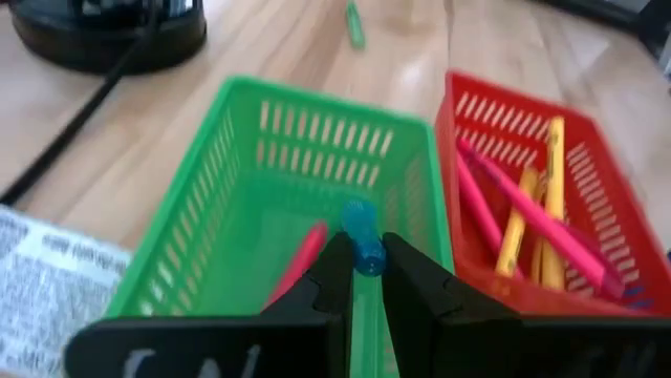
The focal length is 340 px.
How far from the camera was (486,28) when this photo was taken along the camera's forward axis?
43.7cm

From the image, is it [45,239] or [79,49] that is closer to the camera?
[45,239]

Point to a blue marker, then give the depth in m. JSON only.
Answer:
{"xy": [362, 233], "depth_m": 0.106}

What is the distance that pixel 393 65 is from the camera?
32.8cm

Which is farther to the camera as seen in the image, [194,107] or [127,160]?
[194,107]

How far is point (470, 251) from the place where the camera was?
210 millimetres

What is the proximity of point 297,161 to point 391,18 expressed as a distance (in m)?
0.275

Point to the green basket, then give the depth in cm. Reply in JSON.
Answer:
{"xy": [262, 158], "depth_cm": 20.6}

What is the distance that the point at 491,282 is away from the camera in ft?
0.455

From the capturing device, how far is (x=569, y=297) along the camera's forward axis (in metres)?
0.141

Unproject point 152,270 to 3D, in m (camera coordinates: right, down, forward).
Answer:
(-0.064, 0.027, 0.115)

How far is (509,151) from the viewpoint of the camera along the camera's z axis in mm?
258

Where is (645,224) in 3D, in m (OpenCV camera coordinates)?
(0.162, 0.017, 0.177)

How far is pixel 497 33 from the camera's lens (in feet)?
1.433

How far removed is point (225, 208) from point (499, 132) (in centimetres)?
20.0

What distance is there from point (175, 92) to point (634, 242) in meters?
0.296

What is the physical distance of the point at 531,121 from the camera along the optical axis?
0.242m

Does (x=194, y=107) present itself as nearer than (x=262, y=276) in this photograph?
No

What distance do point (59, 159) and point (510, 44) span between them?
1.545ft
